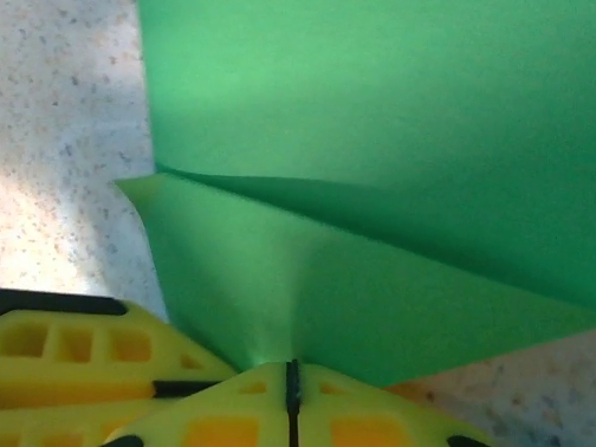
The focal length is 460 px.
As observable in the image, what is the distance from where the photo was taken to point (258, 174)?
0.093m

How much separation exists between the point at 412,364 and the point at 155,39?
0.089 metres

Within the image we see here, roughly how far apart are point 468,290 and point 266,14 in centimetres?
5.8

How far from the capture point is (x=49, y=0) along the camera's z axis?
0.139 meters

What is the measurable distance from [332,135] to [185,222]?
0.051m

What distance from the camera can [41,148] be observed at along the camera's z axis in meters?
0.172

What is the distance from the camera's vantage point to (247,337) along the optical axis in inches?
4.19

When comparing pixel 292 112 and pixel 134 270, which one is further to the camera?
pixel 134 270

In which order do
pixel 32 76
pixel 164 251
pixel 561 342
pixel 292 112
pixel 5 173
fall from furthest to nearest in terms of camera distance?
pixel 5 173 > pixel 32 76 > pixel 164 251 > pixel 292 112 > pixel 561 342

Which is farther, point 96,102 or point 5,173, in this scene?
point 5,173

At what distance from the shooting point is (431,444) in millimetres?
62

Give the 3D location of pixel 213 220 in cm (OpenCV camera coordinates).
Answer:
(-1.9, -0.1, 10.5)

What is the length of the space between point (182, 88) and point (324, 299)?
0.187 ft

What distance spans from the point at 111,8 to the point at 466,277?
0.352 feet

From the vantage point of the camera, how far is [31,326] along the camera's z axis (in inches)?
4.12

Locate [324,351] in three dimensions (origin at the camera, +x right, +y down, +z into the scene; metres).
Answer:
(0.005, 0.025, 0.090)

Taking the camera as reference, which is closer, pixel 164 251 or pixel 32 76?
pixel 164 251

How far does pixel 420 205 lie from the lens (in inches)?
2.76

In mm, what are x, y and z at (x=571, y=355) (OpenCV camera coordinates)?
(36, 17, 61)

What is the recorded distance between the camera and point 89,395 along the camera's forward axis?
0.097 metres

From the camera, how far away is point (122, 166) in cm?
13.2

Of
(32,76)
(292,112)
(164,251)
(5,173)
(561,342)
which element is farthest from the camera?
(5,173)

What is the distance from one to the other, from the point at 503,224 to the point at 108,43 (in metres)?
0.109
